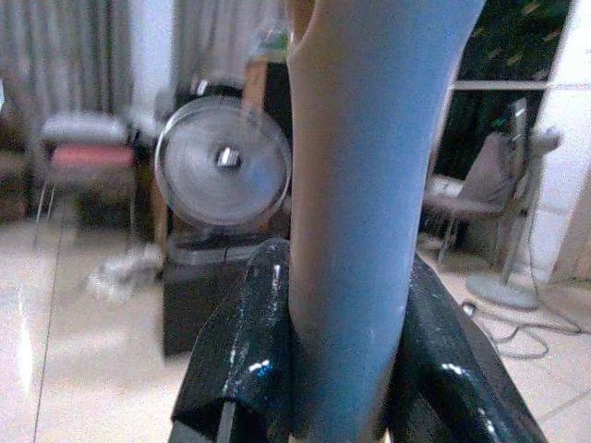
**Question:** Is the spot at pixel <286, 281> nearer to the point the photo was taken from than the spot at pixel <204, 168>?
**Answer:** Yes.

**Question:** Is the spot at pixel <177, 190> nearer to the point the photo was taken from than the spot at pixel <270, 292>?
**Answer:** No.

**Question:** how far between the spot at pixel <177, 190> and the spot at pixel <204, 168>
A rough figure will do.
**Answer:** 97 millimeters.

**Question:** Let me know the depth of the spot at pixel <259, 307>. A rough figure will do.
**Answer:** 63 millimeters.

**Question:** What's the range from the camera to the spot at pixel <391, 429>? A rough figure will do.
**Answer:** 67 millimeters.

**Question:** how far is it the spot at pixel <391, 429> to the spot at pixel <286, 281>
A rough figure will do.
**Answer:** 32 millimeters.

